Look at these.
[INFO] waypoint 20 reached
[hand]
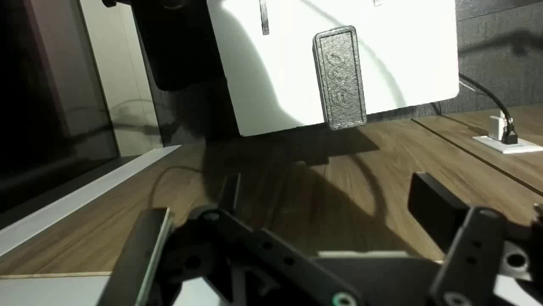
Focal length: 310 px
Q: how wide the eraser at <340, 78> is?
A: 2.3 inches
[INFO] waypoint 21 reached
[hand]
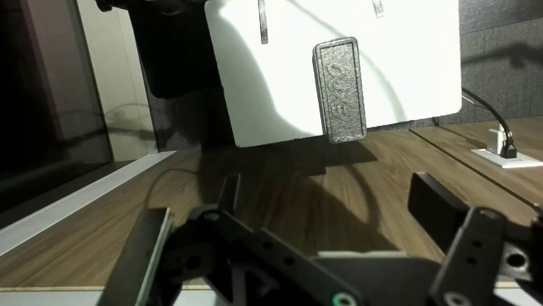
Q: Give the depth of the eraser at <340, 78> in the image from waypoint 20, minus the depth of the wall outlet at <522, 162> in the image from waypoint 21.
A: -9.9 inches
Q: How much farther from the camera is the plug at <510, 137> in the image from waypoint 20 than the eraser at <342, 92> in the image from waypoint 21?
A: 11.5 inches
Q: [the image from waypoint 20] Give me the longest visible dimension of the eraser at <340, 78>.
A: 5.2 inches
